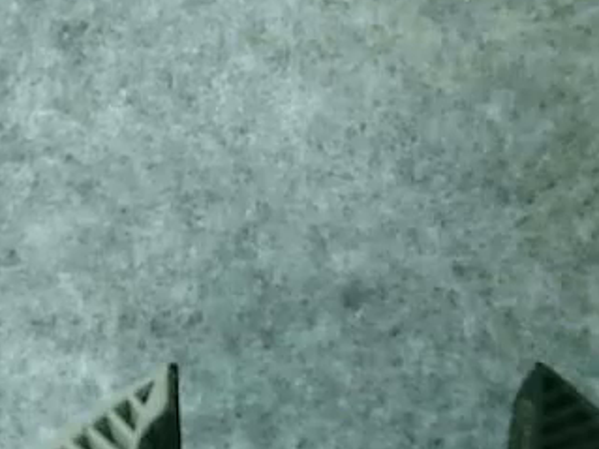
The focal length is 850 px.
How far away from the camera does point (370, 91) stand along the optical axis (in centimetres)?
13.2

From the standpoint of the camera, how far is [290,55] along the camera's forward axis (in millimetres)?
131

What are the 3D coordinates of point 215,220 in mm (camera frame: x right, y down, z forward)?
(-13, -1, 133)

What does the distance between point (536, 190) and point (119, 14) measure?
2.75 inches

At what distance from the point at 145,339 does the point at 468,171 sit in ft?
0.188

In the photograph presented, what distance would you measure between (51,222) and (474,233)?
6.6 centimetres

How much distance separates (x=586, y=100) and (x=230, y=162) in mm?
56

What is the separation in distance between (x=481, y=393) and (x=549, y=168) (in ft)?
0.122

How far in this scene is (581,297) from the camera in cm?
13.7

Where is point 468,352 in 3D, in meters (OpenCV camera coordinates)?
(0.027, 0.020, 0.138)

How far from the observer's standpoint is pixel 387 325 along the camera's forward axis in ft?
0.447

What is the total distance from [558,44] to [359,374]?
0.060 meters

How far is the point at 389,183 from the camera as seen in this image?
13.4 cm

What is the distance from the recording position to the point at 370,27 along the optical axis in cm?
13.1

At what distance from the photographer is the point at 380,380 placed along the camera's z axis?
13.7 centimetres

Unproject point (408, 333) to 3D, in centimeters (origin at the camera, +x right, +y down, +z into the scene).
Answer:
(1.7, 1.7, 13.7)

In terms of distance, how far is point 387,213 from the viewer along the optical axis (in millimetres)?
134

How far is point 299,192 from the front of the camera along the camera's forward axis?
133 mm
